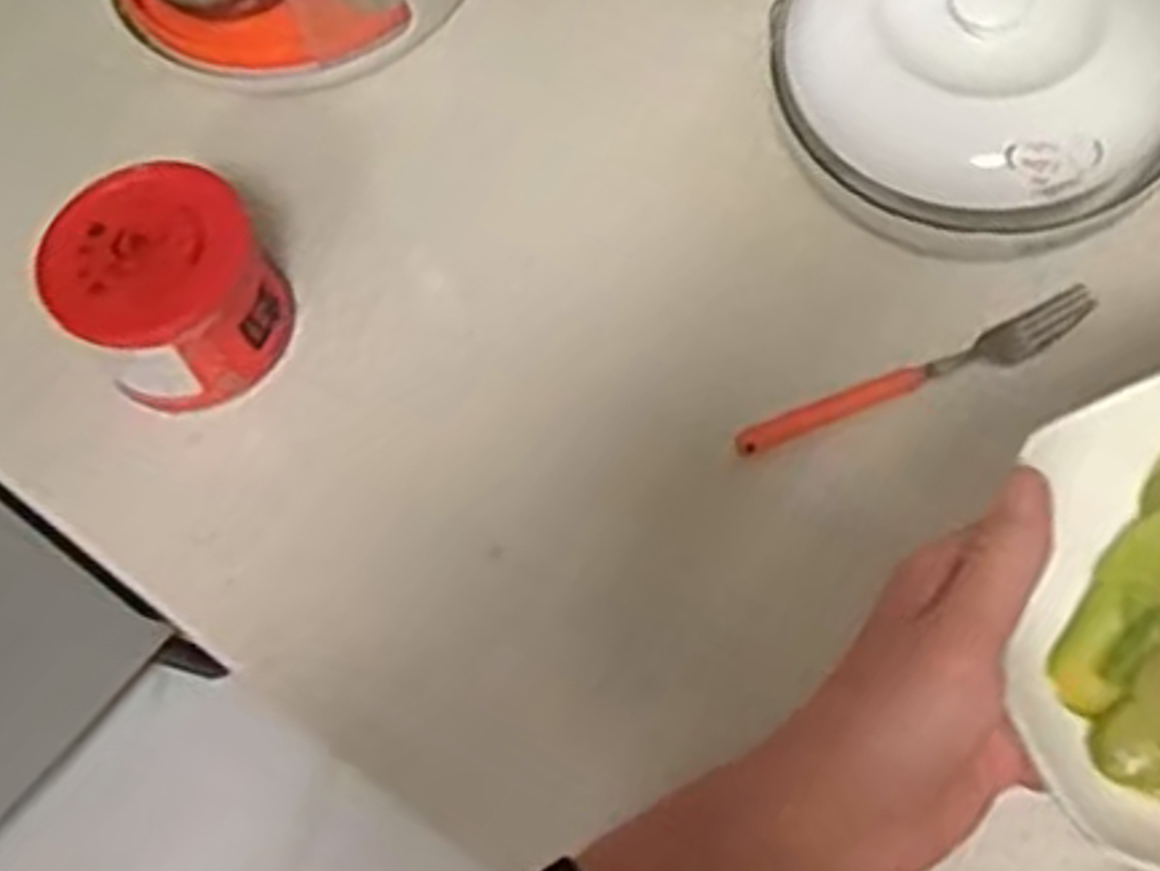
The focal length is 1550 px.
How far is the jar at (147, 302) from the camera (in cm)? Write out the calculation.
Edge pixels: (81, 188), (266, 378)
Real size ≈ 13.4 cm
Size in the image = √((266 − 81)² + (378 − 188)²) = 265 px
Distance = focal length × real size / size in the image = 1550 × 13.4 / 265 = 78.4 cm
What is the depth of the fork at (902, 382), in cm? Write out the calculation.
Edge pixels: (738, 455), (1096, 300)
Real size ≈ 19.8 cm
Size in the image = √((1096 − 738)² + (455 − 300)²) = 390 px
Distance = focal length × real size / size in the image = 1550 × 19.8 / 390 = 78.7 cm
